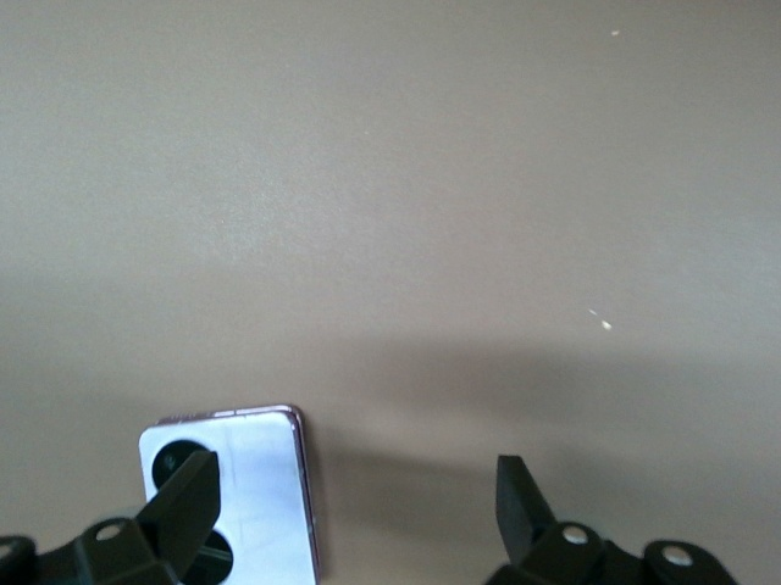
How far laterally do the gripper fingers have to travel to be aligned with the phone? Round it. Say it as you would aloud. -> Five centimetres left
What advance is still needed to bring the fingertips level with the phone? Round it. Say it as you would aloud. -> Five centimetres
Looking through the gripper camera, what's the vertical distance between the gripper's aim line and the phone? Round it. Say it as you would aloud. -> Six centimetres down
